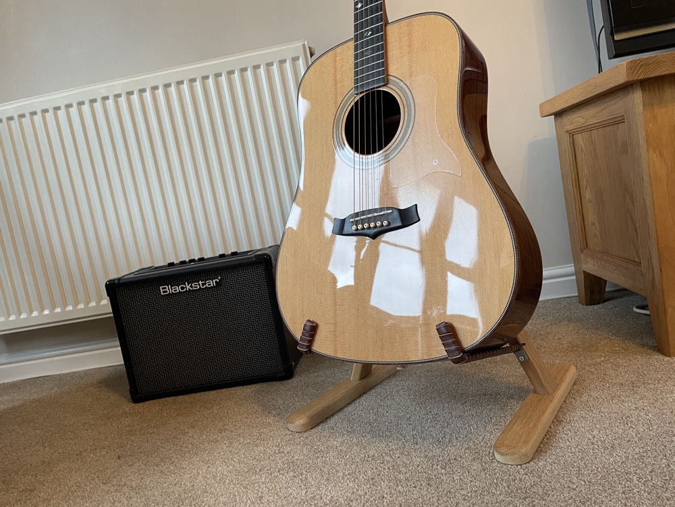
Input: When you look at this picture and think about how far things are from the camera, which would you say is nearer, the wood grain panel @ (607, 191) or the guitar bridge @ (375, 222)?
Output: The guitar bridge, I think.
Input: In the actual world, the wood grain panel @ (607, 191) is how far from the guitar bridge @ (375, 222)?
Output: That's roughly 62 cm.
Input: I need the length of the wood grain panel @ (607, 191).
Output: I'd put the wood grain panel @ (607, 191) at 27 cm.
